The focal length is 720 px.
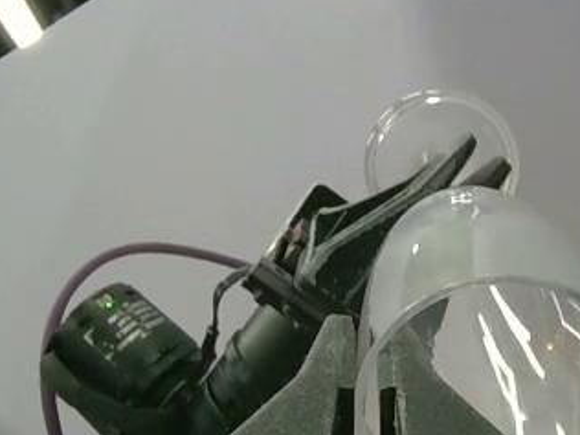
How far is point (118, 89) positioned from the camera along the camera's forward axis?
877mm

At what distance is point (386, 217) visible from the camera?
0.284 m

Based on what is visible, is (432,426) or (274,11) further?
(274,11)

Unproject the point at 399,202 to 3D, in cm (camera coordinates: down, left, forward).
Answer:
(-0.6, -4.4, 28.5)

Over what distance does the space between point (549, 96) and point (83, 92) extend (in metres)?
0.565

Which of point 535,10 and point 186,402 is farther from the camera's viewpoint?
point 535,10

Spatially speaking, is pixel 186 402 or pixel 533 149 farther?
pixel 533 149

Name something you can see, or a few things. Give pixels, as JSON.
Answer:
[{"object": "bowl", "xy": [501, 327]}]

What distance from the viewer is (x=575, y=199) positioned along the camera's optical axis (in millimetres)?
877

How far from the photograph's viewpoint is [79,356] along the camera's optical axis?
34.4 centimetres

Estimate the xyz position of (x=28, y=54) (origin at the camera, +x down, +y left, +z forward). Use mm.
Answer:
(-187, 298, 878)

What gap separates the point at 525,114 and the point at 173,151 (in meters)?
0.434

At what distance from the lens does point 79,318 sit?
1.141ft

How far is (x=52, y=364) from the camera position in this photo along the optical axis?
35.1 centimetres

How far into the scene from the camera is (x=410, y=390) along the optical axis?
0.325ft

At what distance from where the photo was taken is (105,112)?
2.872ft

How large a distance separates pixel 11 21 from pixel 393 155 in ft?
9.918

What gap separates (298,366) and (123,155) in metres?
0.612
